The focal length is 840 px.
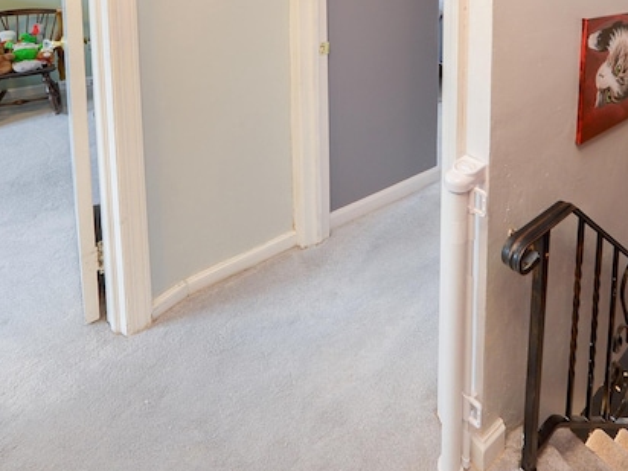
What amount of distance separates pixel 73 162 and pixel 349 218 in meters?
1.43

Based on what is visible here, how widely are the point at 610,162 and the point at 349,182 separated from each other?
1489 millimetres

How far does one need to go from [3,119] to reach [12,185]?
1.49m

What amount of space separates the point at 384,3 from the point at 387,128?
0.57 m

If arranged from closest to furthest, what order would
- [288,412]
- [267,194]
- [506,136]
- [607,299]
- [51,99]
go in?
[506,136] < [288,412] < [607,299] < [267,194] < [51,99]

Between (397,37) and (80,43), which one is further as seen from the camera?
(397,37)

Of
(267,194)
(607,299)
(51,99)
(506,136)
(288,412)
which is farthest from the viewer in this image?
(51,99)

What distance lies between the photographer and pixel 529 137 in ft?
6.64

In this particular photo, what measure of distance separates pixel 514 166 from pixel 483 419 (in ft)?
2.11

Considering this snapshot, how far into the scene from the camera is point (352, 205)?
3.86m

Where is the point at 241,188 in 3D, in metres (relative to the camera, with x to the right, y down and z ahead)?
(-0.28, -0.18, 3.26)

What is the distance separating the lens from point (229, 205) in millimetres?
3220

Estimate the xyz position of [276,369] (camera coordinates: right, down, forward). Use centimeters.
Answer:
(-12, 42, 262)

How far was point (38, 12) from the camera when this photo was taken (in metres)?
6.10

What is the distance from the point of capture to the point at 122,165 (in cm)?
271

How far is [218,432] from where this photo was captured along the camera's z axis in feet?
7.59

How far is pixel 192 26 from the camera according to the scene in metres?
2.90

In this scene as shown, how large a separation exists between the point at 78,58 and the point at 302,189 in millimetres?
1147

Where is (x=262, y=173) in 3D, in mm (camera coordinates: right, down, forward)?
(-201, -247, 3344)

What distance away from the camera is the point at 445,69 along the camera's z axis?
2300 millimetres

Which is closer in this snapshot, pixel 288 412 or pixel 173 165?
pixel 288 412

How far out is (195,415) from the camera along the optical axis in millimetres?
2398

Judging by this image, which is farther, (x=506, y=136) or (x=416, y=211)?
(x=416, y=211)
